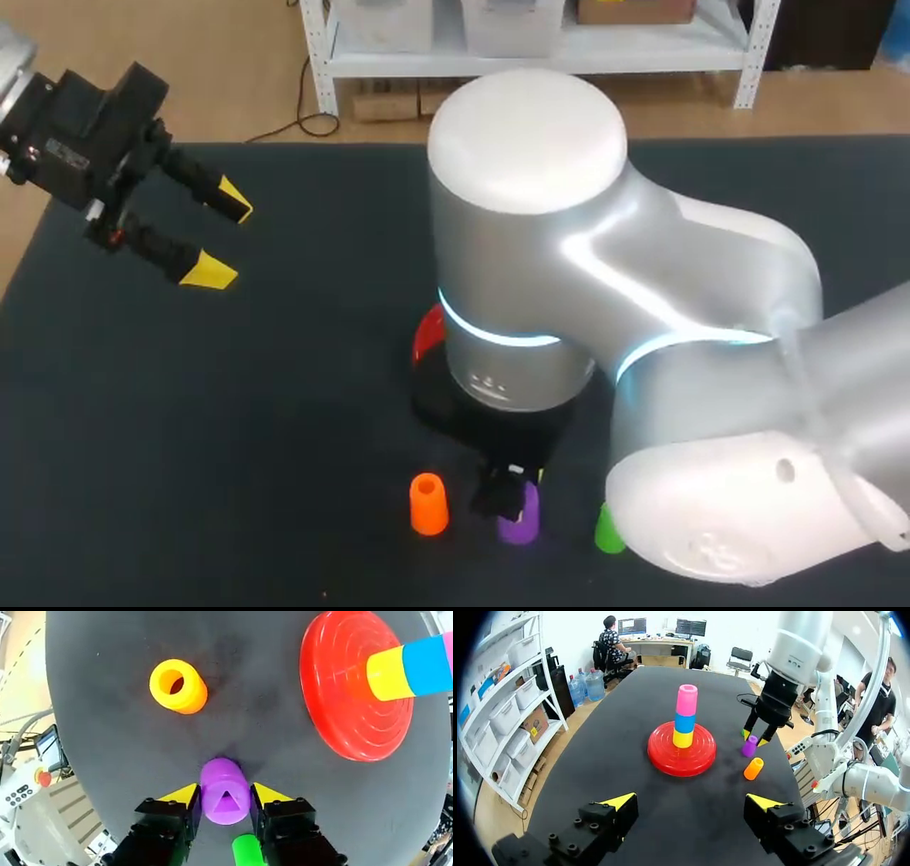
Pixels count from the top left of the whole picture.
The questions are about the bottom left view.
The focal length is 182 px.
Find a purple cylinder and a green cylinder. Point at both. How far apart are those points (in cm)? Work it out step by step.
Purple cylinder: at (224, 790), depth: about 9.5 cm
Green cylinder: at (250, 861), depth: about 11.3 cm
Gap across the image: about 7.7 cm
Depth gap = 11.3 - 9.5 = 1.8 cm
Distance = sqrt(gap across the image^2 + depth gap^2) = sqrt(7.7^2 + 1.8^2) = 7.9 cm
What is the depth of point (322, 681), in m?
0.128
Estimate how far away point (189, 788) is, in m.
0.098
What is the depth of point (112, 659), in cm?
13.8
